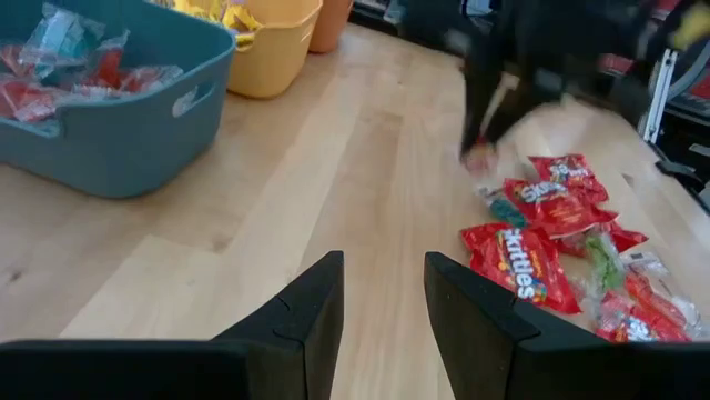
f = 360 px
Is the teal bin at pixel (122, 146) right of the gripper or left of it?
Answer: left
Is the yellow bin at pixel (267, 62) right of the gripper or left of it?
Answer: left
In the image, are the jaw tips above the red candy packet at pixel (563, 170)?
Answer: no
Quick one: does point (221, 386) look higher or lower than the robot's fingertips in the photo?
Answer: lower
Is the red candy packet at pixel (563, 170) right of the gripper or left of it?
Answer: right
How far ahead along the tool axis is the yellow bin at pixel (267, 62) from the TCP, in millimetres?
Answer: 263 mm
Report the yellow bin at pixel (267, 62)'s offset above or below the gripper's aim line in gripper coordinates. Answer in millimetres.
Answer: 65 mm up
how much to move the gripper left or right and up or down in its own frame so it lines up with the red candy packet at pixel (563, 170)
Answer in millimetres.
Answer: 201 mm to the right; 39 mm down
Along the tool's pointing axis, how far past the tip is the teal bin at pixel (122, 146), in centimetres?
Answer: 9.9 cm
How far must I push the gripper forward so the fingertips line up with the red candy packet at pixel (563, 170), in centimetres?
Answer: 26.3 cm
